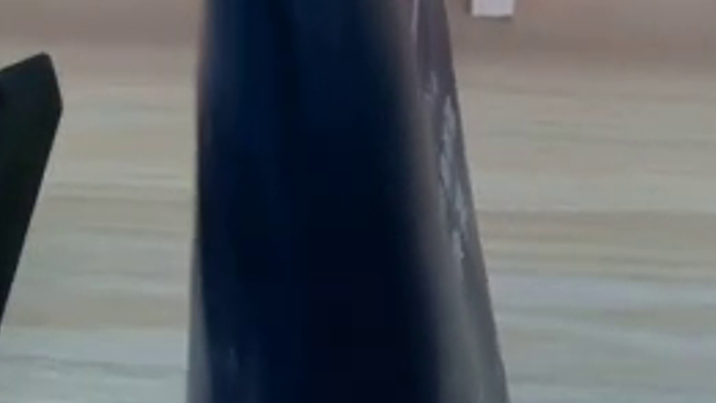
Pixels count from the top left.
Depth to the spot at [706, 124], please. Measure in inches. approximately 12.9 in
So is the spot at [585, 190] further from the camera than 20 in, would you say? no
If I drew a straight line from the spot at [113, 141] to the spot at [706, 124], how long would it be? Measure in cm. approximately 21.8 cm
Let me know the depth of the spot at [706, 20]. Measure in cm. approximately 38.0 cm
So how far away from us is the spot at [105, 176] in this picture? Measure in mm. approximately 314 mm
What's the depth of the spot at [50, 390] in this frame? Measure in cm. approximately 25.2 cm
